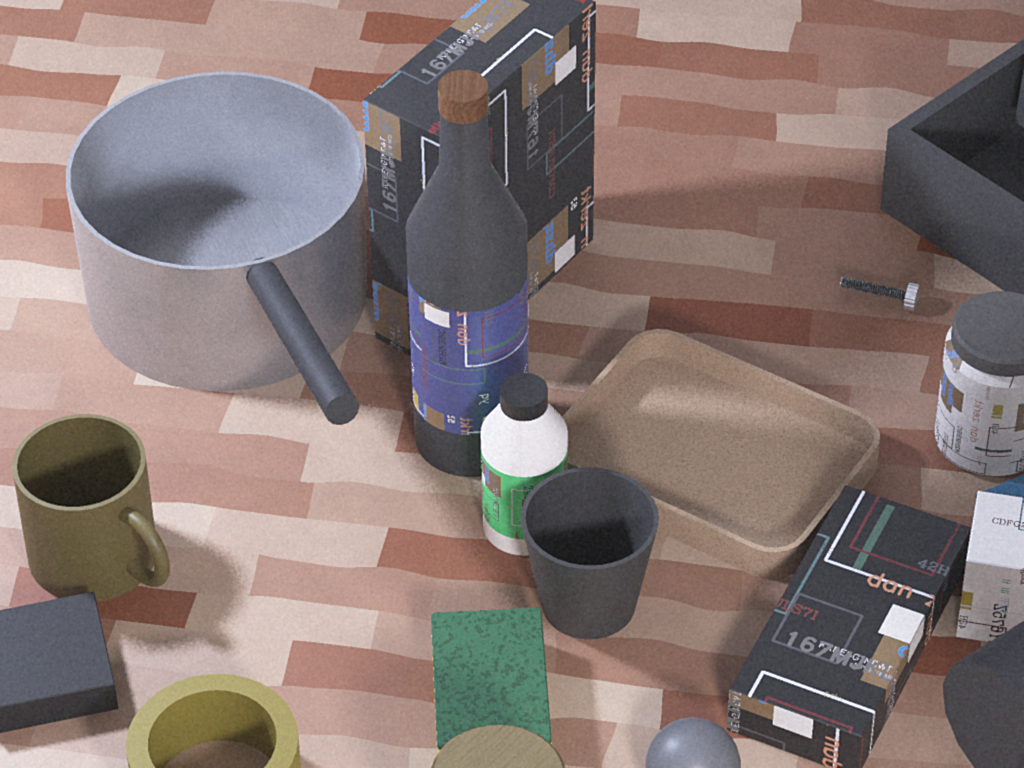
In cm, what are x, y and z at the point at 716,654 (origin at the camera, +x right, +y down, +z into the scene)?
(12.7, 16.8, 200.4)

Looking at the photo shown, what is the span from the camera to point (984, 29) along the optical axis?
7.987 feet

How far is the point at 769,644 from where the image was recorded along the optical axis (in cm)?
195.7

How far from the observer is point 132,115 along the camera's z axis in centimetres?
222.0

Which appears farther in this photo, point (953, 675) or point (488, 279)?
point (488, 279)

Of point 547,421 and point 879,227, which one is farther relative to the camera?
point 879,227

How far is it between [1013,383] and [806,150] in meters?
0.356

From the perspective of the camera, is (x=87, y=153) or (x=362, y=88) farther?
(x=362, y=88)

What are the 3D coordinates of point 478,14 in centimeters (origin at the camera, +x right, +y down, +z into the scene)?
(-2.2, -24.2, 211.2)

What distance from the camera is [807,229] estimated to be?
2.279m

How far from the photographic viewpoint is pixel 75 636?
1.986 meters

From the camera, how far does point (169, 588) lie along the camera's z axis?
80.57 inches

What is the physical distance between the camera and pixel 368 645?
201.2cm

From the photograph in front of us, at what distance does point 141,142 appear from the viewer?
224.0 cm

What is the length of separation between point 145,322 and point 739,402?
399 mm

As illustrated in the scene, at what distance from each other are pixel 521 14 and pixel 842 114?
35.0 cm

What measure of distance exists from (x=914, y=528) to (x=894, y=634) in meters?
0.089
